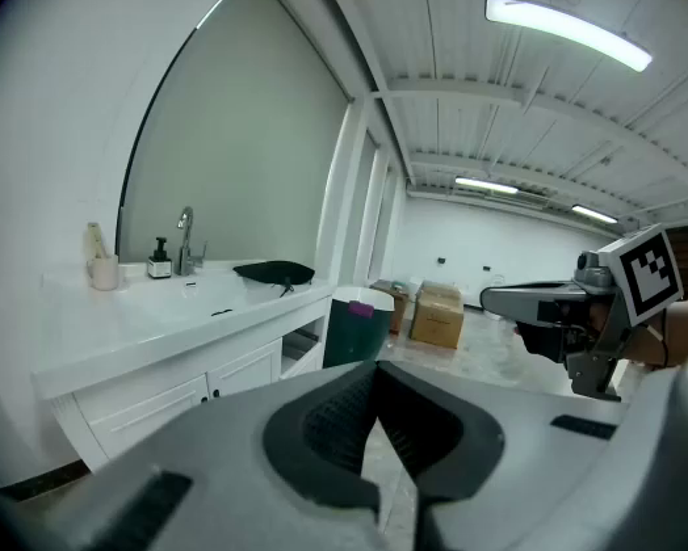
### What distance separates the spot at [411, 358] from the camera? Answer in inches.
78.1 inches

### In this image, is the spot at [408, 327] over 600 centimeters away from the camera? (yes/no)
no

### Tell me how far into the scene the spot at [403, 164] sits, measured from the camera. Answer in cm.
347.9 centimeters

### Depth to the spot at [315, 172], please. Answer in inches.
64.0 inches

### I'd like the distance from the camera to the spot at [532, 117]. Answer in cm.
124.9 centimeters

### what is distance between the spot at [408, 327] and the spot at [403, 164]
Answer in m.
3.078 meters

